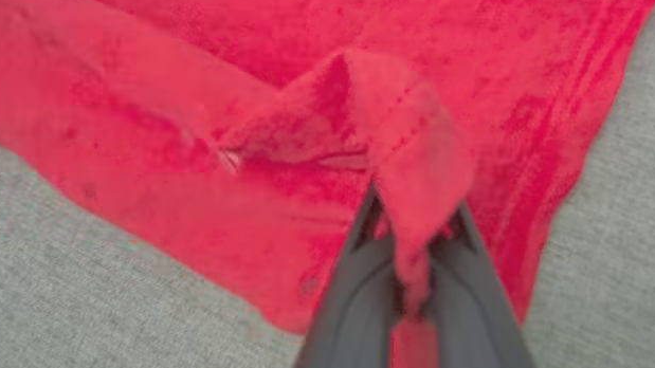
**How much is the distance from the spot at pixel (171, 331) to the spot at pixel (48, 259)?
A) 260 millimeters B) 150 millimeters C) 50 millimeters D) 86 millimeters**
C) 50 millimeters

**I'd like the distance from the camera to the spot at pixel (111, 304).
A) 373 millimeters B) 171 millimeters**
B) 171 millimeters

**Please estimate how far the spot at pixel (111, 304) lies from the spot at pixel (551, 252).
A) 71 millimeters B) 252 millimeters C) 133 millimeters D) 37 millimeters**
C) 133 millimeters

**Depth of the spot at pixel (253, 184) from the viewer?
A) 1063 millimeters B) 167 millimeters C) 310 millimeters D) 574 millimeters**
B) 167 millimeters

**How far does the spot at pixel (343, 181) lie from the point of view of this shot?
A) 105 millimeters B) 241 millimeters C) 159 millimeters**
C) 159 millimeters

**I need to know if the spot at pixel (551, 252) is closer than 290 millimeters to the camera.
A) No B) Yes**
B) Yes

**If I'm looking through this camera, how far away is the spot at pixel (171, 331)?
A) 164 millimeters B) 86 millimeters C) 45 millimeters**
A) 164 millimeters

